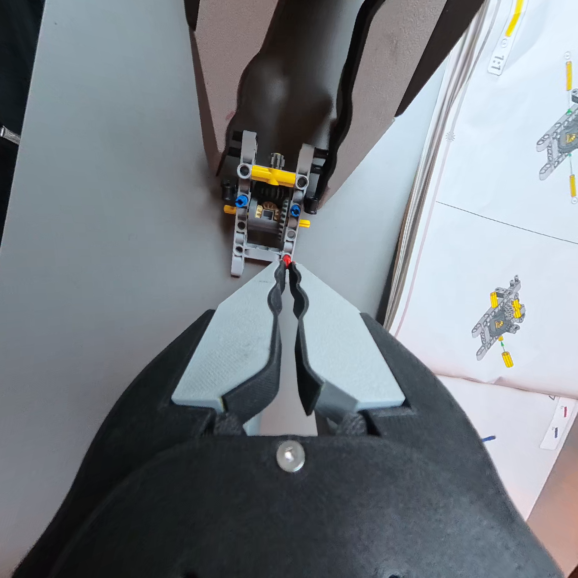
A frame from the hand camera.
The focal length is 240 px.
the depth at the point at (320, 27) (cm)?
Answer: 14.7 cm
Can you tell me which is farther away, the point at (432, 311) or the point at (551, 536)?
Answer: the point at (551, 536)
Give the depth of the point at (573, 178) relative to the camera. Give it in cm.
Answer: 16.9 cm
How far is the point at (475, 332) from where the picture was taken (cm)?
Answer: 18.0 cm
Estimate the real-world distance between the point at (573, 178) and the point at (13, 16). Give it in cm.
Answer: 40.6 cm
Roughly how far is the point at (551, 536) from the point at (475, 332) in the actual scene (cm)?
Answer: 25.2 cm
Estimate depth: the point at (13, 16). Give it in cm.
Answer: 16.9 cm
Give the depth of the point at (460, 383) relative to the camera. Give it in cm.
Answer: 19.6 cm
